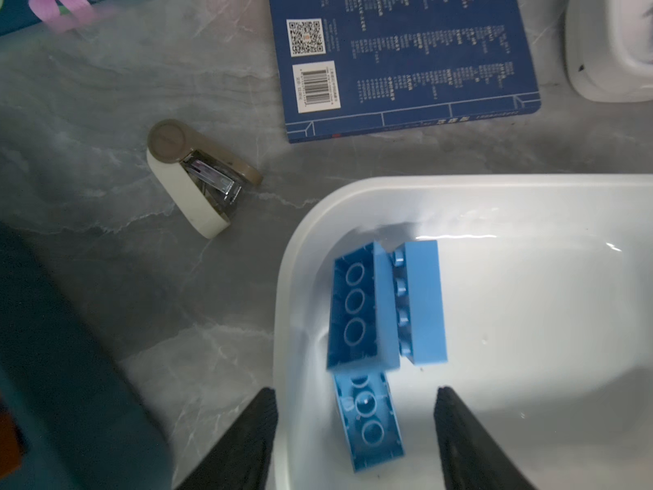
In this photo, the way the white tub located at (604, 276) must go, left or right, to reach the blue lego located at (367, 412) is left.
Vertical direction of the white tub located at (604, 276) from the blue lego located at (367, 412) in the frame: up
